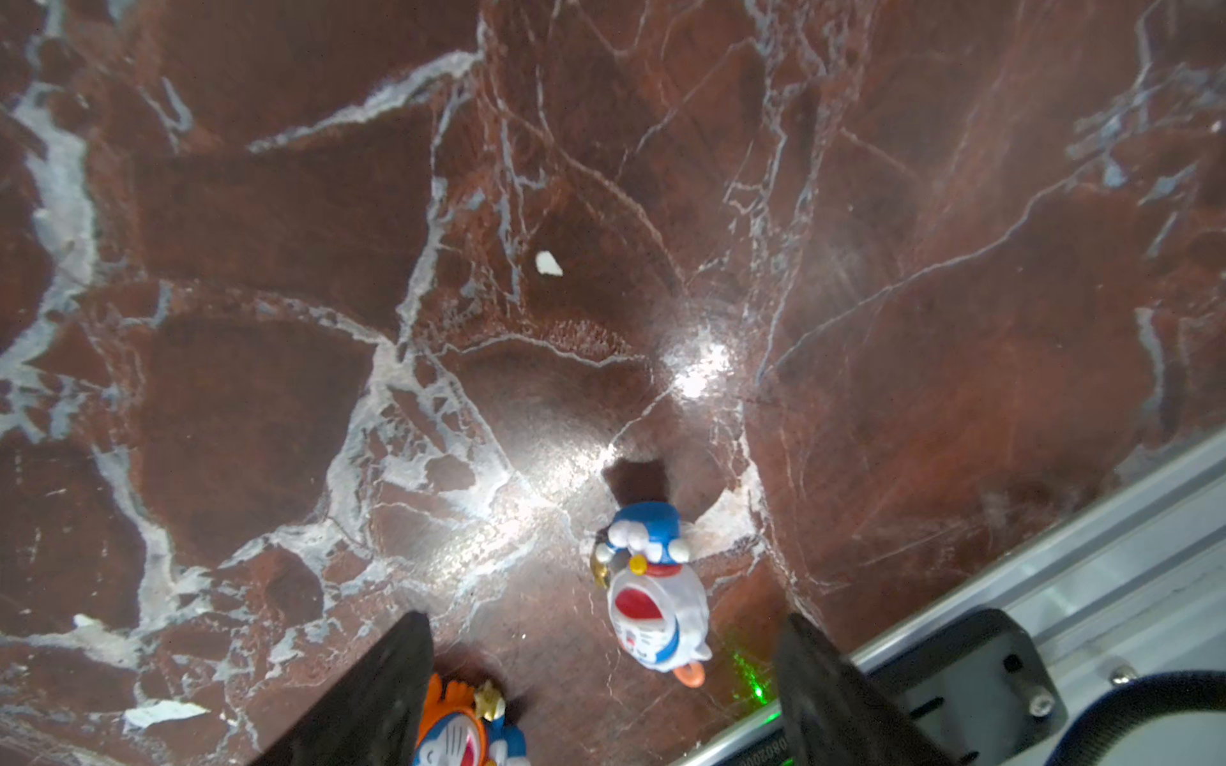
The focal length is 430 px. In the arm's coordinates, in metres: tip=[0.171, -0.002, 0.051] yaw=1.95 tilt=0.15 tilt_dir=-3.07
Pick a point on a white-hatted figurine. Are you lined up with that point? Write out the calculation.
White-hatted figurine: at (656, 597)
Spot straight below the gripper: (586, 505)
Error right in the picture ≈ 0.020 m
Error up in the picture ≈ -0.013 m
Picture right, in the arm's axes = (cos(yaw), sin(yaw)) = (cos(1.95), sin(1.95)) = (-0.370, 0.929)
Picture up, in the arm's axes = (-sin(yaw), cos(yaw)) = (-0.929, -0.370)
Move = error right × picture right + error up × picture up = 0.020 × (-0.370, 0.929) + (-0.013) × (-0.929, -0.370) = (0.005, 0.023) m
New position = tip + move = (0.171, -0.002) + (0.005, 0.023) = (0.176, 0.021) m
Distance to move = √(0.005² + 0.023²) = 0.024 m
Lined up (within 0.02 m)? 0.024 ≥ 0.02, so no
